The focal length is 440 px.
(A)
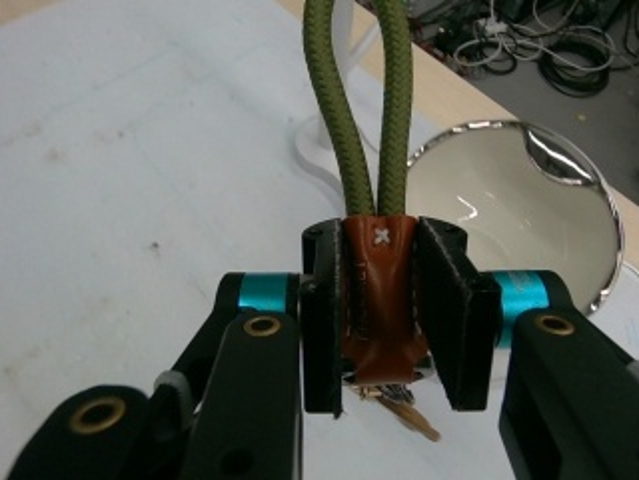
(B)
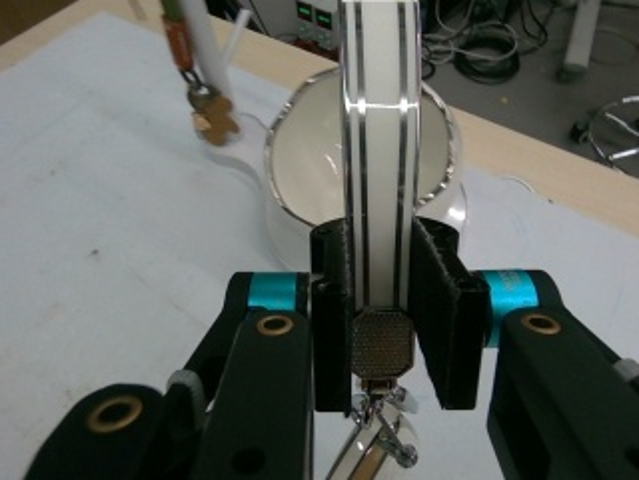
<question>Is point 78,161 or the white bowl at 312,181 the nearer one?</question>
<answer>The white bowl at 312,181</answer>
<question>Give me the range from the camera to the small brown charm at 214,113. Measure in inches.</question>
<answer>14.3 in</answer>
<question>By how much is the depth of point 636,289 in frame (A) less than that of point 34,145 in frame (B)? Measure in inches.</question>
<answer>5.2 in</answer>
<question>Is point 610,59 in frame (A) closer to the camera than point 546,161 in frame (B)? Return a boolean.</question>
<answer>False</answer>
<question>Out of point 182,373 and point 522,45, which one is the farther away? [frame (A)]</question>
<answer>Point 522,45</answer>
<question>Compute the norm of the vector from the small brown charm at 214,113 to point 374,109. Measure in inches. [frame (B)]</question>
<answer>11.9 in</answer>
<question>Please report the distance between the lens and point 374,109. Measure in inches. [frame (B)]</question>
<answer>3.5 in</answer>
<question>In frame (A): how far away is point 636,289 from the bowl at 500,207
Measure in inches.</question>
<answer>5.1 in</answer>
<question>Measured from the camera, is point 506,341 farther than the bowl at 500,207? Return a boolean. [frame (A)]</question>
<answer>False</answer>
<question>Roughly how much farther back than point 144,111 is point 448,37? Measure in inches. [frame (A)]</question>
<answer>37.3 in</answer>
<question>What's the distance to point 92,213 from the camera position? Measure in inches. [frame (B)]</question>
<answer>15.3 in</answer>
